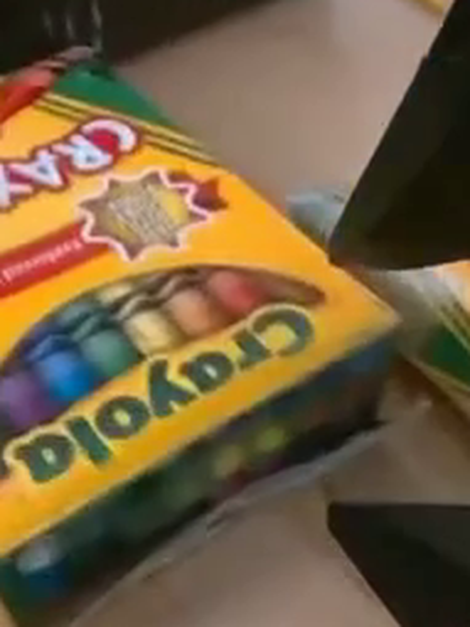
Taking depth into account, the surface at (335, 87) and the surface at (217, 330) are 12 centimeters apart.
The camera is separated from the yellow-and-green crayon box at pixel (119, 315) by 12 centimeters.
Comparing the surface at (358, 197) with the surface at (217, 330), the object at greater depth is the surface at (217, 330).
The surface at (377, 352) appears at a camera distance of 12 centimeters.
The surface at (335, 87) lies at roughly 22 centimeters from the camera.
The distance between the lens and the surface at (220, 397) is 11 centimeters.
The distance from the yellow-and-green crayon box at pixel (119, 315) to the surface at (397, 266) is 4 centimeters.
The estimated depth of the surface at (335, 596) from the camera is 12 centimeters.
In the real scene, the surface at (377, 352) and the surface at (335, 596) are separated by 4 centimeters, point to point.
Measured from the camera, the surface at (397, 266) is 11 centimeters away.
